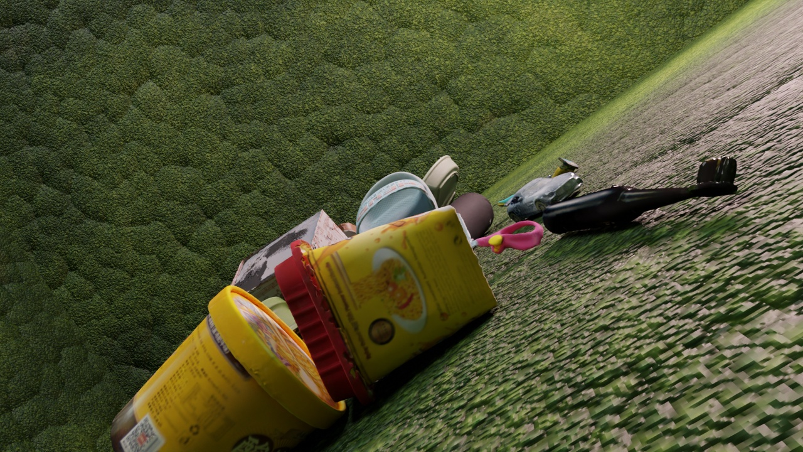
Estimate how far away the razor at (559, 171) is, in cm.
85.1
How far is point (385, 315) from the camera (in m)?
0.349
